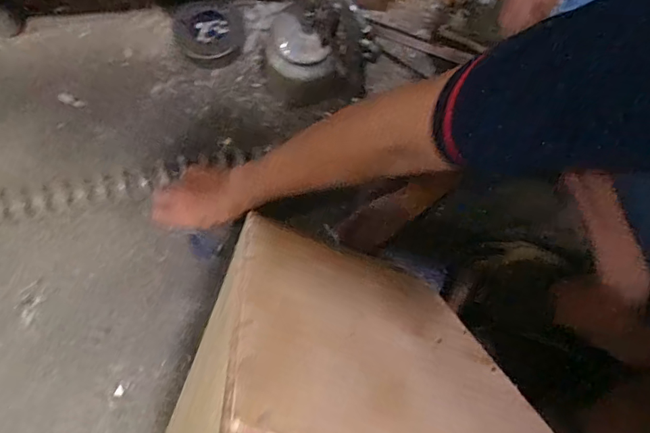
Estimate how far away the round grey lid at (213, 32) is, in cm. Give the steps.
Edge pixels: (172, 35), (246, 35)
Real size ≈ 11.1 cm
Apparent size = 246 - 172 = 74 px
Focal length ≈ 440 px
Distance = focal length * real size / apparent size = 440 * 11.1 / 74 = 66.0 cm
